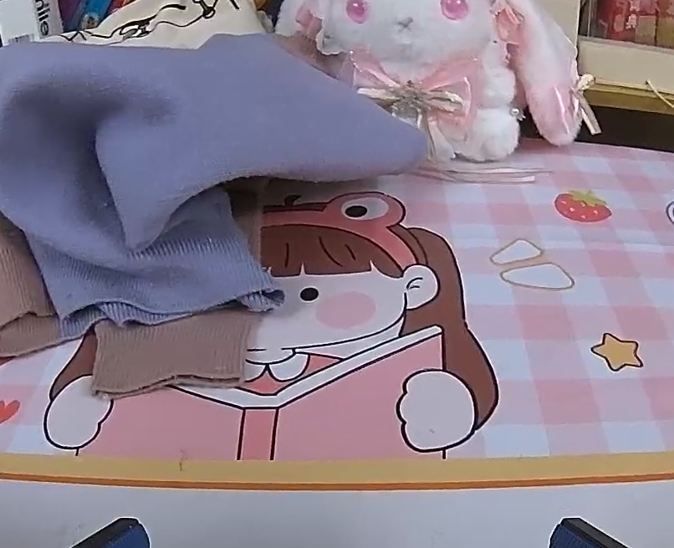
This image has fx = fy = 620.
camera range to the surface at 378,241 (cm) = 36
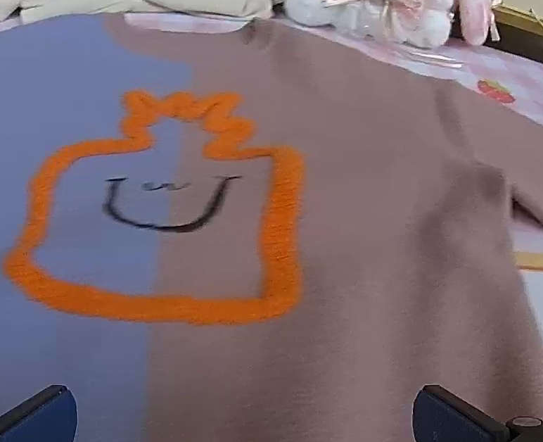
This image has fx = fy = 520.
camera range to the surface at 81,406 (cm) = 18
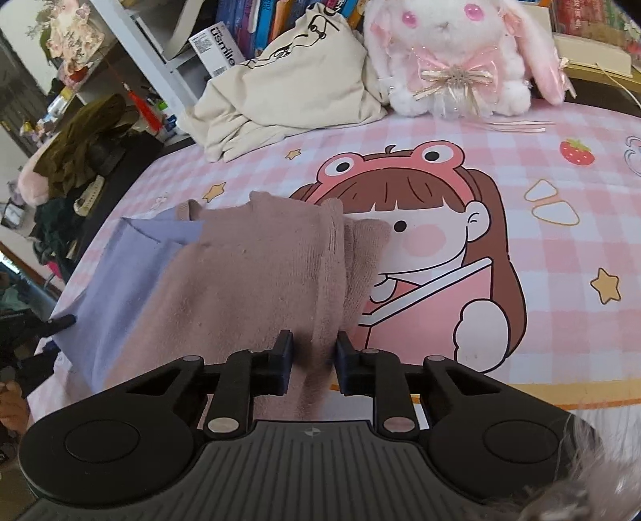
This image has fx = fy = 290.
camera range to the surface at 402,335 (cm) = 16
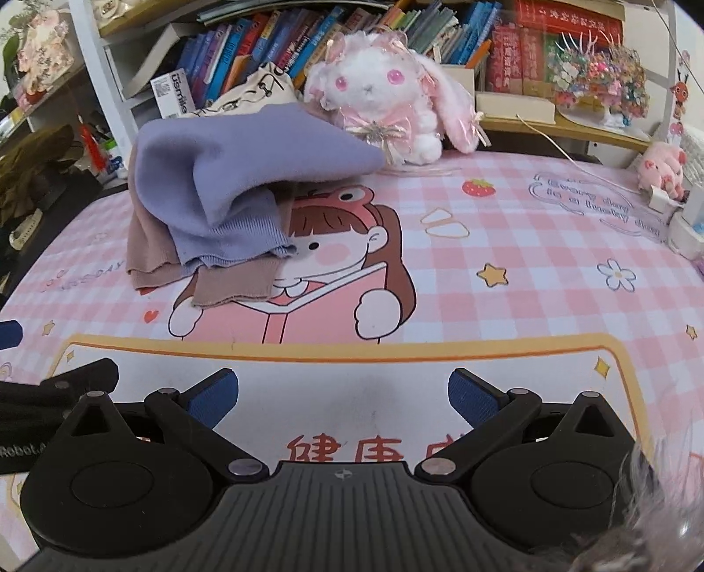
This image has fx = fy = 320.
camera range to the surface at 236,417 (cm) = 19
